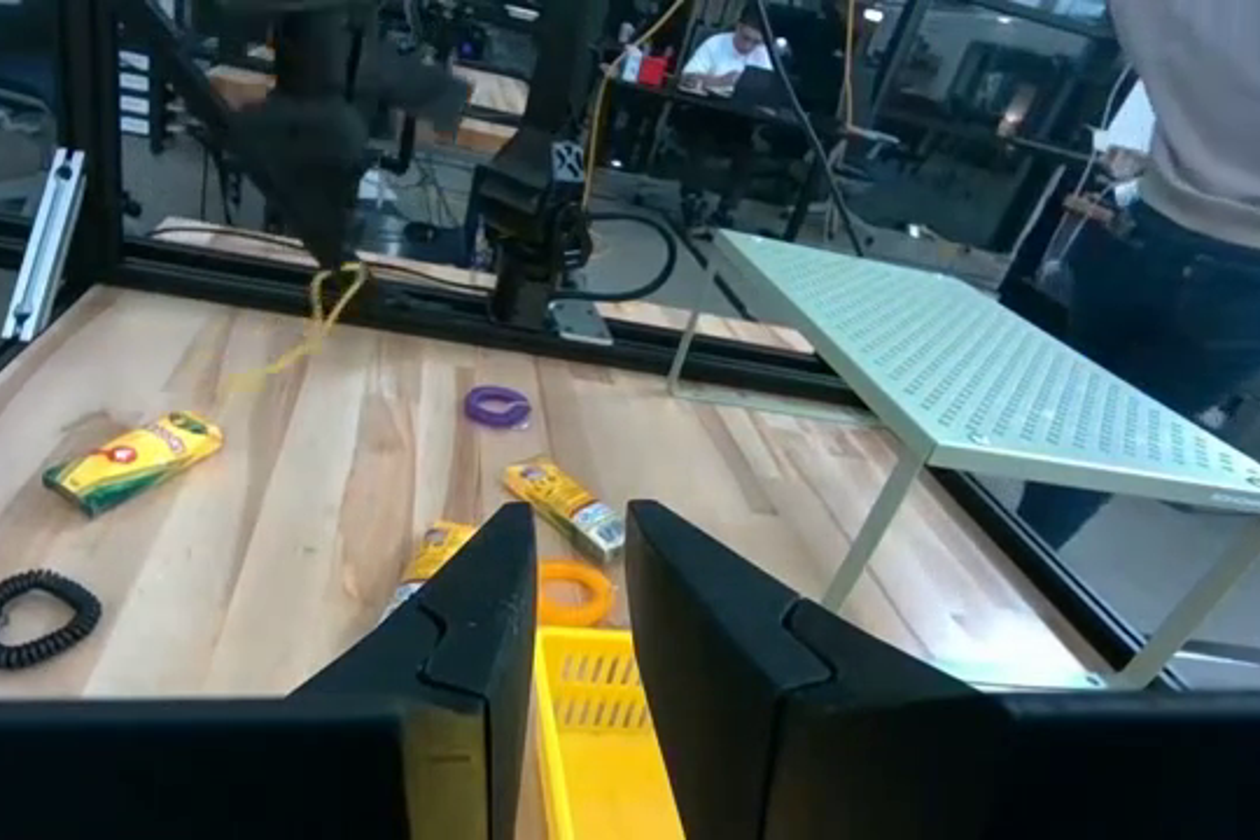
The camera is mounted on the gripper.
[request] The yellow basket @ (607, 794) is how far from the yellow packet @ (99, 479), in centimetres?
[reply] My estimate is 30.0 cm.
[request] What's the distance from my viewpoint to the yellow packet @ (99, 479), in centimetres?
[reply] 39.8 cm, roughly.
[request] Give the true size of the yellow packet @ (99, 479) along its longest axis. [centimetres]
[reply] Looks like 9.5 cm.
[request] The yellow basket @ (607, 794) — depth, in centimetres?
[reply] Roughly 32.5 cm from the viewpoint.
